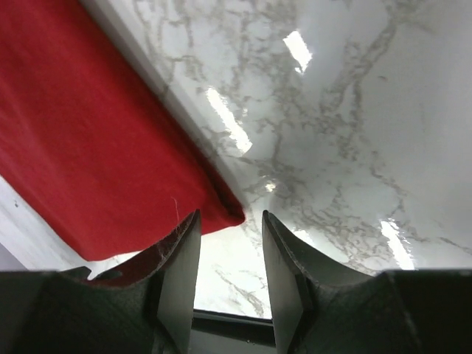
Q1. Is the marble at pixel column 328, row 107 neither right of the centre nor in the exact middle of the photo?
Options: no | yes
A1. no

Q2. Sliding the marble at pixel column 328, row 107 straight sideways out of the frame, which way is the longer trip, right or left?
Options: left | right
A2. left

